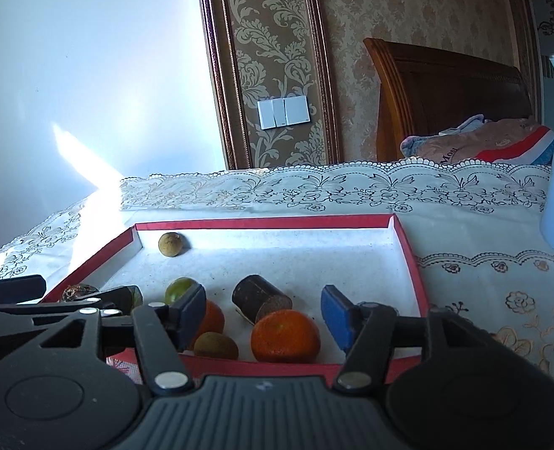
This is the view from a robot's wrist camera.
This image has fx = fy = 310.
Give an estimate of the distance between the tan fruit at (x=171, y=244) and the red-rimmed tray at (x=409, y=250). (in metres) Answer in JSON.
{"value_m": 0.25}
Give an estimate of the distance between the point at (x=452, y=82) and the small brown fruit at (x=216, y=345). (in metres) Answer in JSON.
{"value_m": 1.54}
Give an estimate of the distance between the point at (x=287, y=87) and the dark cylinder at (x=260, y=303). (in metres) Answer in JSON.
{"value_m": 0.86}
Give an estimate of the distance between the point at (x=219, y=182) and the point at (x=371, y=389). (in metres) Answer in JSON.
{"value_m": 0.58}
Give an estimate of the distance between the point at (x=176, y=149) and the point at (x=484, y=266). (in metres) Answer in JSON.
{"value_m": 0.85}
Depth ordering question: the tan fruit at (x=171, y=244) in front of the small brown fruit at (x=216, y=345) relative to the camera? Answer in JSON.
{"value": false}
